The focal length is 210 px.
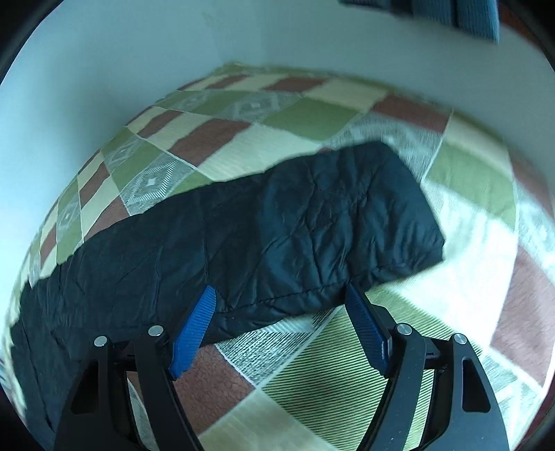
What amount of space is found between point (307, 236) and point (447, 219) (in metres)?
0.12

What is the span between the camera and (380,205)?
0.431ft

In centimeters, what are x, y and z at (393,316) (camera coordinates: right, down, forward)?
(6.8, 5.1, 10.9)

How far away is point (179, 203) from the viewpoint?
0.617ft

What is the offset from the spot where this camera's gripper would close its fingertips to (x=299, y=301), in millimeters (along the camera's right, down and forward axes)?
(10, 3, -13)

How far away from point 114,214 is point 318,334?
0.29m

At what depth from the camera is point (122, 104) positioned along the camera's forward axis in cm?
43.3

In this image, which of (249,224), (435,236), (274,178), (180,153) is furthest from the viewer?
(180,153)

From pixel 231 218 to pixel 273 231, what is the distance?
4.1cm

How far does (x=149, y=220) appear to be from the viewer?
7.31 inches

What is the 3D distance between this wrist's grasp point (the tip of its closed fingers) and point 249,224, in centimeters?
5.3

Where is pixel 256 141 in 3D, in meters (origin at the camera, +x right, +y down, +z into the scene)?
(-0.029, -0.109, 0.237)

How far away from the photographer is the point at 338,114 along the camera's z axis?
24.0 cm

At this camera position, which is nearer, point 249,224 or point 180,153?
point 249,224

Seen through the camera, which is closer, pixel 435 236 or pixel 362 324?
pixel 362 324

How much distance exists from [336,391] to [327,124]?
0.858 ft

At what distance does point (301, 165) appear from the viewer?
0.18m

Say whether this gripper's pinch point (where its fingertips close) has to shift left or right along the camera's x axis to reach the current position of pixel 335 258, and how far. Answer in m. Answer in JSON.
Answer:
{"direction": "right", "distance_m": 0.031}

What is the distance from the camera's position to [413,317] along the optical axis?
0.10 meters

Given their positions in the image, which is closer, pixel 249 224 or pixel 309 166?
pixel 249 224

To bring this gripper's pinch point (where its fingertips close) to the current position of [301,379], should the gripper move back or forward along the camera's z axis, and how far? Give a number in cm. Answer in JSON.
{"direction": "back", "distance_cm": 2.9}

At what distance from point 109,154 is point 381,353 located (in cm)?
59.1

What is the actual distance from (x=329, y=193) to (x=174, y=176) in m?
0.19

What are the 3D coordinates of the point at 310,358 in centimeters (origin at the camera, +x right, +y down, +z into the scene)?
(1.7, 7.2, 10.7)

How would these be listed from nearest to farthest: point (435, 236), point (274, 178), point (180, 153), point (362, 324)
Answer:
point (362, 324), point (435, 236), point (274, 178), point (180, 153)

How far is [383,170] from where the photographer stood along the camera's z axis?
0.15 meters

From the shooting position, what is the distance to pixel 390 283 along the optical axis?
12.1cm
